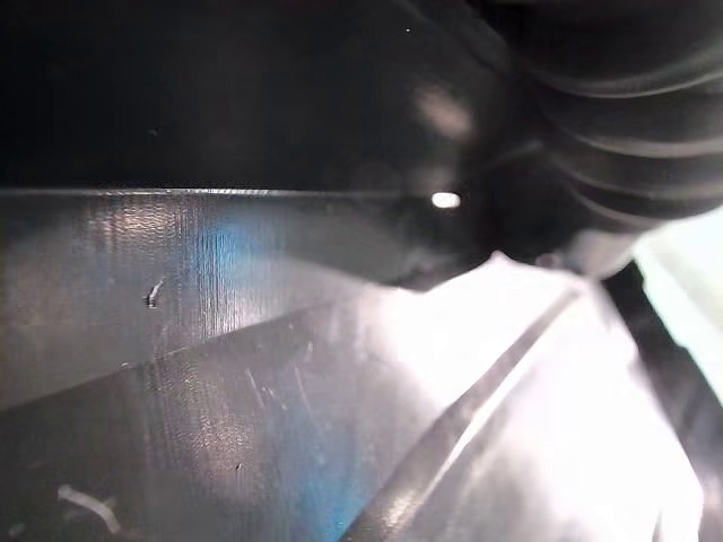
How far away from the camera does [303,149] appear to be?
0.205ft

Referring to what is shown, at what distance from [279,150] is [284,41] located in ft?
0.076

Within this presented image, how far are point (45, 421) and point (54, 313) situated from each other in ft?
0.061

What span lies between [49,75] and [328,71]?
0.033 m

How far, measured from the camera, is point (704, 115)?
0.054 metres

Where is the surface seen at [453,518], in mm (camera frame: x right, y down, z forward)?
(17, 51, 74)

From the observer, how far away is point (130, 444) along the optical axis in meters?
0.044

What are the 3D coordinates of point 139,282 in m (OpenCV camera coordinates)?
(-0.042, 0.000, 0.061)

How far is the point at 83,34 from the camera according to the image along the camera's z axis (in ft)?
0.102

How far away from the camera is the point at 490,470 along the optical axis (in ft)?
0.278

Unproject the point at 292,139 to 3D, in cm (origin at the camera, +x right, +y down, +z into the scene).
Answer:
(-1.4, -2.5, 6.1)

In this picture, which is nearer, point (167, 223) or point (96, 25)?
point (96, 25)

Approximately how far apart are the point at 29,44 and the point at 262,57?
0.021 m

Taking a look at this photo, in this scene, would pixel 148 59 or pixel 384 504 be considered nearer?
pixel 148 59

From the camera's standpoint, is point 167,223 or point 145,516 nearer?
point 145,516

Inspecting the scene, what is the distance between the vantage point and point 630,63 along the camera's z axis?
3.7cm

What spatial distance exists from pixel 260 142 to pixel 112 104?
0.83 inches

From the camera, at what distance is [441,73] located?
6.3cm

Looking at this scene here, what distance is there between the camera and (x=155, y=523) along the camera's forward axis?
4.4 centimetres

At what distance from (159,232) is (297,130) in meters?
0.032

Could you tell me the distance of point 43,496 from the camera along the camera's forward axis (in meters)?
0.046
